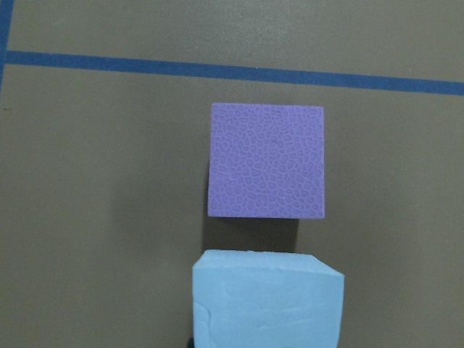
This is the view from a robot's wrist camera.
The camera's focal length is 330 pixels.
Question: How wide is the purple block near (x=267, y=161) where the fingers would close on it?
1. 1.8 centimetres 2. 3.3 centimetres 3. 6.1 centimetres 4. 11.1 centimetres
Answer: 3.

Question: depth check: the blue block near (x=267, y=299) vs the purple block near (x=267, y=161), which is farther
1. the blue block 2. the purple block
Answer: 2.

